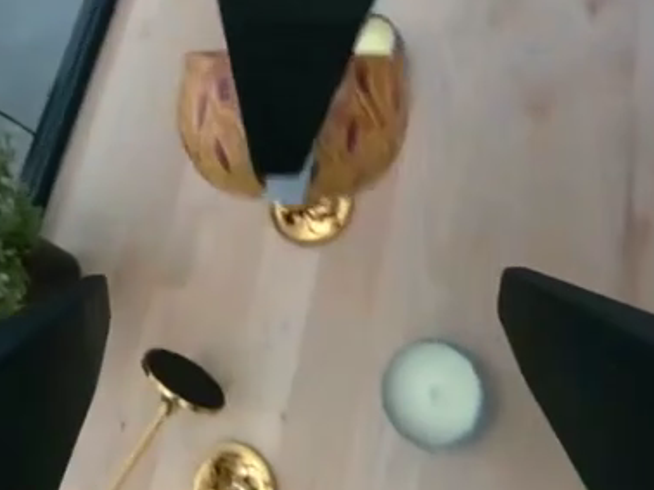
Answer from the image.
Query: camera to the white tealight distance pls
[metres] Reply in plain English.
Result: In camera coordinates, the white tealight has a depth of 0.323 m.
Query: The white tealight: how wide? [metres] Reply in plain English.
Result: The white tealight has a width of 0.057 m.
